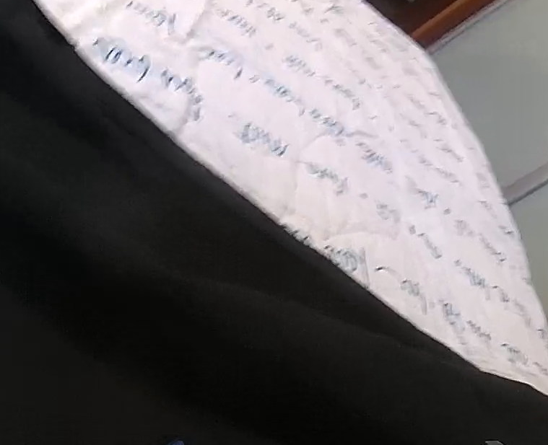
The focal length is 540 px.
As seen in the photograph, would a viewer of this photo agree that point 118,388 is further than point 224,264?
No

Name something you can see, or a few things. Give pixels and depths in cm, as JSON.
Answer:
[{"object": "bed", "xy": [347, 125], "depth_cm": 45.2}, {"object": "black pants", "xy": [44, 240], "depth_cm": 19.1}]

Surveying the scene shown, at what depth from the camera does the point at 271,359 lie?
0.208 meters

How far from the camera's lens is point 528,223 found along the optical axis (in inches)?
42.30

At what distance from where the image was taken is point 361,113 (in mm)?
488

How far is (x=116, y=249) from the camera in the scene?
0.660 feet

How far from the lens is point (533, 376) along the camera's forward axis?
0.450 meters

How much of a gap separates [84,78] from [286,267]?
0.143 m

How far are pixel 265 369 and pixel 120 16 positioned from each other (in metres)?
0.237

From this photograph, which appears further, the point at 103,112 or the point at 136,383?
the point at 103,112

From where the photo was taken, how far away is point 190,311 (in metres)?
0.200

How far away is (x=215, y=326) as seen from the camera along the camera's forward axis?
0.664ft

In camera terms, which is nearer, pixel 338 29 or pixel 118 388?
pixel 118 388

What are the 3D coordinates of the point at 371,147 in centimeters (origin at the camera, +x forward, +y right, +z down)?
(45.9, 8.2, -6.6)

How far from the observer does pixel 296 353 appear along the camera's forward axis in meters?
0.212

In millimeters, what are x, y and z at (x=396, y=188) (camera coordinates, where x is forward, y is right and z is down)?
(449, 102, -30)

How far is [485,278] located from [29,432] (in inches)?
17.12

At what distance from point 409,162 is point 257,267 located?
11.28 inches
